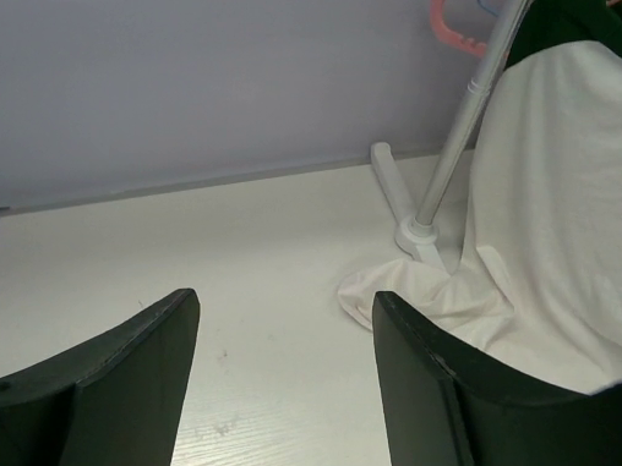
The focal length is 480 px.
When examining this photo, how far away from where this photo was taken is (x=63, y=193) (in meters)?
0.71

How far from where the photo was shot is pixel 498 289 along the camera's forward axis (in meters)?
0.63

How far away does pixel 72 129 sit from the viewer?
63.8 cm

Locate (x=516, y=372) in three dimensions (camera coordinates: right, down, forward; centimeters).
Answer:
(3.6, 2.4, 8.3)

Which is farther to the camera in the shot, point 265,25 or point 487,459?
point 265,25

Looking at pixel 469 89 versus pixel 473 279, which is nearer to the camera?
pixel 469 89

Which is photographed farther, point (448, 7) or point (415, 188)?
point (415, 188)

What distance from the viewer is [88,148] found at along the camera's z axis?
0.67 m

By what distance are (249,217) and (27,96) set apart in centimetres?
32.4

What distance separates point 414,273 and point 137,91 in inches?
17.20

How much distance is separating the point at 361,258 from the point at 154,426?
57.4cm

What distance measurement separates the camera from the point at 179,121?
67.4 cm

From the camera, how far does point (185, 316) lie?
0.453 feet

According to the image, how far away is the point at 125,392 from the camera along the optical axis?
9.2cm

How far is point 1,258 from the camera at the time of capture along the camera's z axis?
638 millimetres

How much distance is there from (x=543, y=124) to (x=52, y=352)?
24.09 inches

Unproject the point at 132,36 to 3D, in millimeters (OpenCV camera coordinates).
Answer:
(-211, -233, 563)

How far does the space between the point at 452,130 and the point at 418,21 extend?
0.653 ft

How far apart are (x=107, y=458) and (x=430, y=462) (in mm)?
57

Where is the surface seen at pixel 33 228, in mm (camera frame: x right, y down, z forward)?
(-399, -7, 674)

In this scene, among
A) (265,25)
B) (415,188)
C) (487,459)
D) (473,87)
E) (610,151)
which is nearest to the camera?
(487,459)

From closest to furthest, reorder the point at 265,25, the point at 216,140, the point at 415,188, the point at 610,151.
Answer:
the point at 610,151 → the point at 265,25 → the point at 216,140 → the point at 415,188

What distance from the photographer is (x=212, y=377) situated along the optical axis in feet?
1.81
